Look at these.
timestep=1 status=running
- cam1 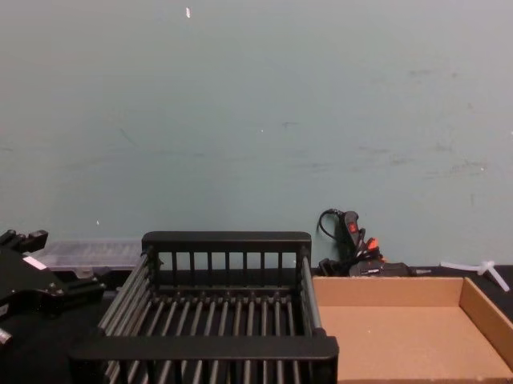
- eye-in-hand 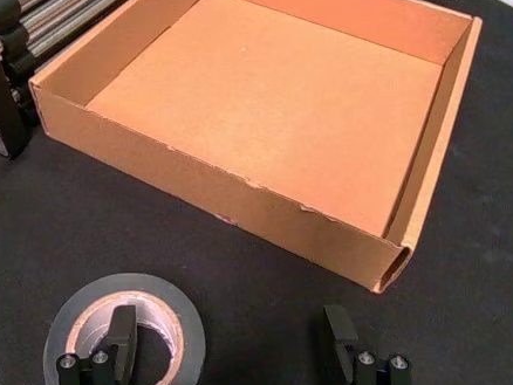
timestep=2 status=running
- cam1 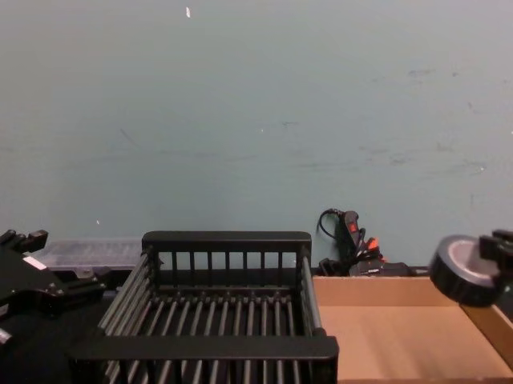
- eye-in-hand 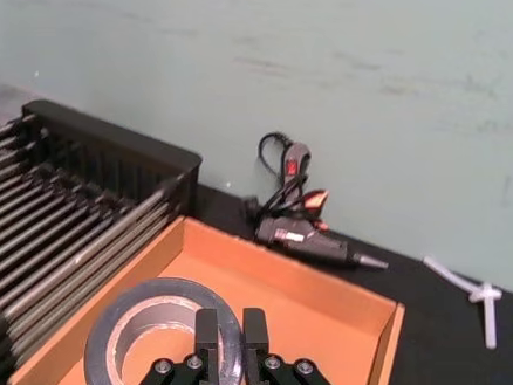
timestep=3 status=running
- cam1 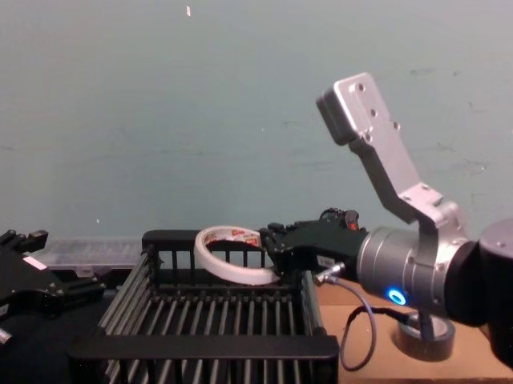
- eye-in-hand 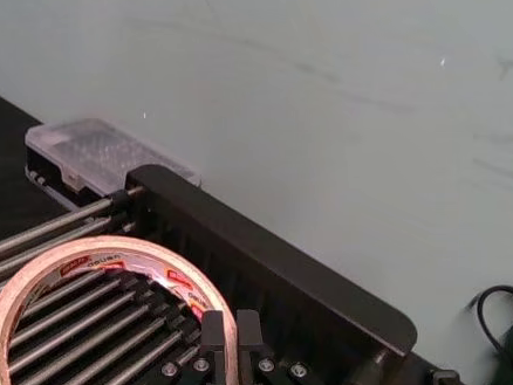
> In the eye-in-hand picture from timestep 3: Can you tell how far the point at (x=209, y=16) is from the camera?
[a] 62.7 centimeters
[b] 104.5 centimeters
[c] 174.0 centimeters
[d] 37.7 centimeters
[d]
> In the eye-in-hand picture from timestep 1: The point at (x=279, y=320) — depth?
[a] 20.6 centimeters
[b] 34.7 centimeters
[a]
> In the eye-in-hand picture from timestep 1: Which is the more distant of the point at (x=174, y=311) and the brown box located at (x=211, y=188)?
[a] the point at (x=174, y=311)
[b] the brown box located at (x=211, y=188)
[b]
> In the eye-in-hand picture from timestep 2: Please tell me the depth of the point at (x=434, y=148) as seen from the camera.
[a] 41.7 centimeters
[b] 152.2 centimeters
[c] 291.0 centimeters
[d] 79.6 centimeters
[a]
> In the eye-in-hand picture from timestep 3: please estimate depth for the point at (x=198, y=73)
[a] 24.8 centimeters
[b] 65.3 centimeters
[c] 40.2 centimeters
[c]
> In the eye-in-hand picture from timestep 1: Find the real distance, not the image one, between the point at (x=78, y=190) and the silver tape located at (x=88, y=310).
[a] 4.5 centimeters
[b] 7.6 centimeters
[b]
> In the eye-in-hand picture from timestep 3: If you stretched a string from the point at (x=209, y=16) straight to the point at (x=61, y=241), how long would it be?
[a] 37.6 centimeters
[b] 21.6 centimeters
[b]
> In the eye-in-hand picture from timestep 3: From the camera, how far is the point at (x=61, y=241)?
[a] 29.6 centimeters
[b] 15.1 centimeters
[a]
